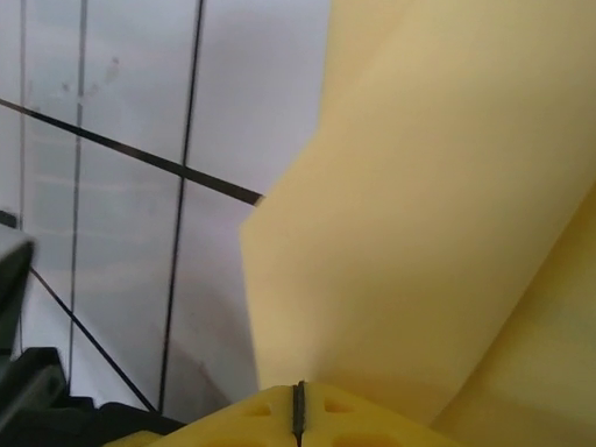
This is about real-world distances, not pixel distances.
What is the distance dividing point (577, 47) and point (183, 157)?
4.69 inches

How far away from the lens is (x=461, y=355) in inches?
3.46

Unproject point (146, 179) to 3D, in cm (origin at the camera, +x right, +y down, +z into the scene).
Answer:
(-5.9, -1.7, 17.8)

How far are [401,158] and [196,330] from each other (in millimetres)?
100

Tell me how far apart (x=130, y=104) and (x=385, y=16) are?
0.397ft

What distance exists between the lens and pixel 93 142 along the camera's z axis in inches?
8.38

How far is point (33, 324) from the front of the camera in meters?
0.31

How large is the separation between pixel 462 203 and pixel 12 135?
0.33 metres

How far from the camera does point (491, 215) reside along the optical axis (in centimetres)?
8.0

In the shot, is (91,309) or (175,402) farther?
(91,309)

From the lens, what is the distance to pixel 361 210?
97 millimetres

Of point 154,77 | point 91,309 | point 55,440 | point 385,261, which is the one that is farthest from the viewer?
point 91,309

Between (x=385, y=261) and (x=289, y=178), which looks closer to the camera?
(x=385, y=261)

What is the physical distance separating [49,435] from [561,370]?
118mm

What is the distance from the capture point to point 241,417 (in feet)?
0.24

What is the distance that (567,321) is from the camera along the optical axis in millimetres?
76

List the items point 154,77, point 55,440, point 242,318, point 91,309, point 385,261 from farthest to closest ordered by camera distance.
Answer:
point 91,309, point 154,77, point 242,318, point 55,440, point 385,261

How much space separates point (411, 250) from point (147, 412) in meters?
0.09

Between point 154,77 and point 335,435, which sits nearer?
point 335,435

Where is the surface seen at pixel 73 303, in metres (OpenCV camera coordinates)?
(-0.122, 0.043, 0.245)

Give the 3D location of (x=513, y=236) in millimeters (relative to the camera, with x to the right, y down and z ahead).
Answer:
(37, 2, 79)

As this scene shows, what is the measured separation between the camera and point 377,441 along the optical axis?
0.07 metres

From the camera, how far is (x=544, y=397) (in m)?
0.08
